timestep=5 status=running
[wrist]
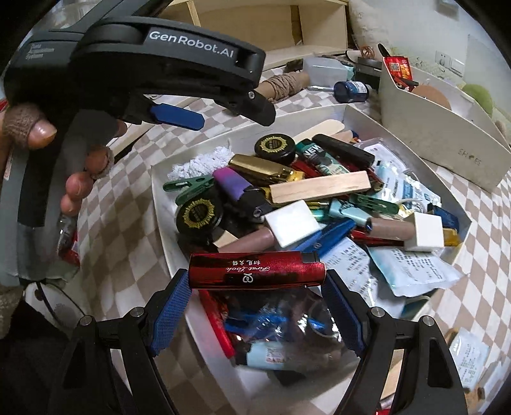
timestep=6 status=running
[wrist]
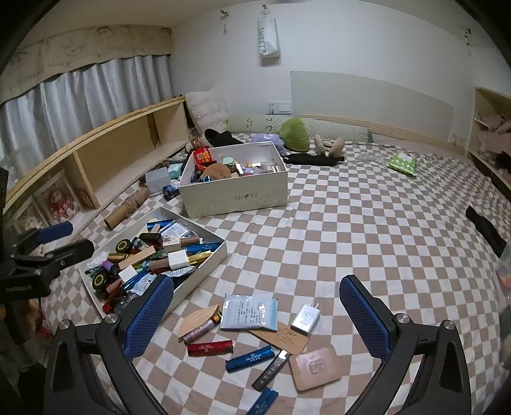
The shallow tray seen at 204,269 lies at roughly 37 centimeters from the camera.
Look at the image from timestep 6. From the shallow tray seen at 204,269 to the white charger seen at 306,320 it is 21 centimeters.
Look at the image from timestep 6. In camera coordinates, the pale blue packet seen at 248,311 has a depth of 30 centimeters.
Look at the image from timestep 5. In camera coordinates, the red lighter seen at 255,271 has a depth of 10 centimeters.
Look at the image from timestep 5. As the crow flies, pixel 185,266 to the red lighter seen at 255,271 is 9 centimeters.
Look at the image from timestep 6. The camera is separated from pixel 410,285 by 30 centimeters.
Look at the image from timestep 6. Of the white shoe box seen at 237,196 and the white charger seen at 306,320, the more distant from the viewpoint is the white shoe box.
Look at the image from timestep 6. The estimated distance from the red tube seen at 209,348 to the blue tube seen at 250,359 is 7 centimeters.
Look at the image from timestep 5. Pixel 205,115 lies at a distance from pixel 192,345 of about 37 centimeters.
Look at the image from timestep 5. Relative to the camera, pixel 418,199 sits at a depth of 16 centimeters.
